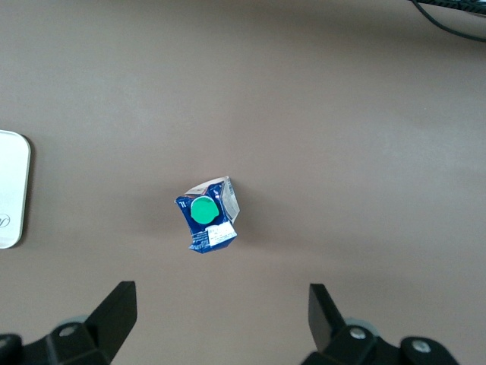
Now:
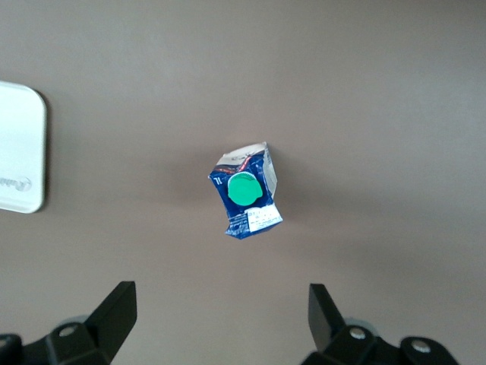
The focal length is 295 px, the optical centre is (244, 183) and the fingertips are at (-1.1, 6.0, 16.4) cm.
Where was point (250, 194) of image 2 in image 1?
[209, 213]
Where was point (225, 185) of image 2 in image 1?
[188, 208]
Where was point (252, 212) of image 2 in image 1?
[211, 229]
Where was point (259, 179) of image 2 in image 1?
[216, 201]
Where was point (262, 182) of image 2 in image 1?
[218, 204]
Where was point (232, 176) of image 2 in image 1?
[194, 199]
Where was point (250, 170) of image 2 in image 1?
[209, 195]
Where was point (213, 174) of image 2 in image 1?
[179, 199]
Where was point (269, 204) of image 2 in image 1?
[225, 222]
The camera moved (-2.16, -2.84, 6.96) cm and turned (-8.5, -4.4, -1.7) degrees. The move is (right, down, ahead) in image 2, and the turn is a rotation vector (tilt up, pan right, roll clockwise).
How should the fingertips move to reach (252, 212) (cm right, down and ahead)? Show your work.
Same point in image 1: (211, 229)
Lens distortion: small
With the camera's turn undone = (211, 229) rotated by (8.5, 4.4, 1.7) degrees = (233, 184)
Disparity in y = 184 − 212 = -28 px
Pixels from centre = 184 − 183 = 1 px
Depth = (focal length × move down − pixels from centre × move ahead) ÷ disparity = (295 × (-2.84) − 1 × 6.96) ÷ (-28) = (-837.8 − 6.96) ÷ (-28) = -844.76 ÷ (-28) = 30.2 cm
Right of the camera = (x − centre x) × depth ÷ focal length = (252 − 244) × 30.2 ÷ 295 = 0.8 cm
Down from the camera = (y − centre y) × depth ÷ focal length = (212 − 183) × 30.2 ÷ 295 = 3.0 cm
Offset = (right, down, depth) − fingertips = (0.8, 3.0, 30.2) − (-1.1, 6.0, 16.4) = (1.9, -3.0, 13.8) cm
Is that point where the fingertips would close? no
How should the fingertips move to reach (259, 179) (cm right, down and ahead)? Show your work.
Same point in image 1: (216, 201)
Lens distortion: small
With the camera's turn undone = (216, 201) rotated by (8.5, 4.4, 1.7) degrees = (239, 157)
Disparity in y = 157 − 179 = -22 px
Pixels from centre = 157 − 183 = -26 px
Depth = (focal length × move down − pixels from centre × move ahead) ÷ disparity = (295 × (-2.84) − (-26) × 6.96) ÷ (-22) = (-837.8 − (-180.96)) ÷ (-22) = -656.84 ÷ (-22) = 29.9 cm
Right of the camera = (x − centre x) × depth ÷ focal length = (259 − 244) × 29.9 ÷ 295 = 1.5 cm
Down from the camera = (y − centre y) × depth ÷ focal length = (179 − 183) × 29.9 ÷ 295 = -0.4 cm
Offset = (right, down, depth) − fingertips = (1.5, -0.4, 29.9) − (-1.1, 6.0, 16.4) = (2.6, -6.4, 13.5) cm
Is that point where the fingertips would close? no
